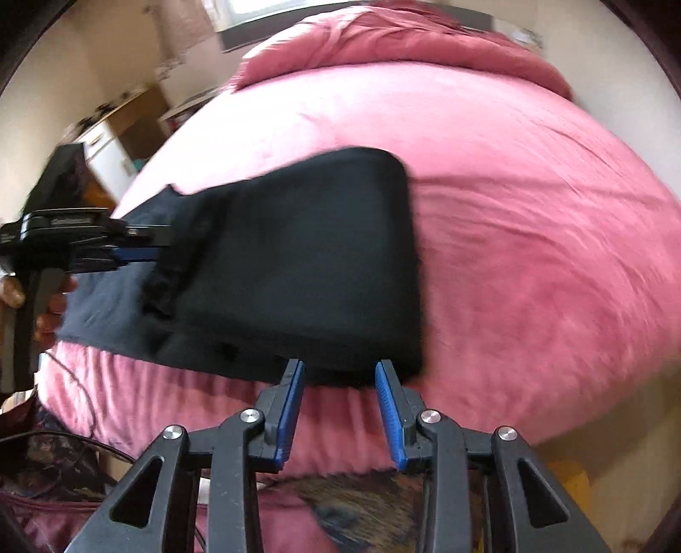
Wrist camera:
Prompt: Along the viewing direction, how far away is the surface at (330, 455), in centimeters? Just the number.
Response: 14.6

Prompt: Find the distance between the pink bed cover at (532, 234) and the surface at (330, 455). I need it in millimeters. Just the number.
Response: 269

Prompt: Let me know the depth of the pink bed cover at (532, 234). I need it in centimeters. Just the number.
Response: 20.9

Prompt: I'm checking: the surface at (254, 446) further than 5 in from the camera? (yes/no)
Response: No.

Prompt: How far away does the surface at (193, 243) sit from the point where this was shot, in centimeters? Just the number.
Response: 20.2

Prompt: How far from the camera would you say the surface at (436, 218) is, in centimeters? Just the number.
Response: 23.5

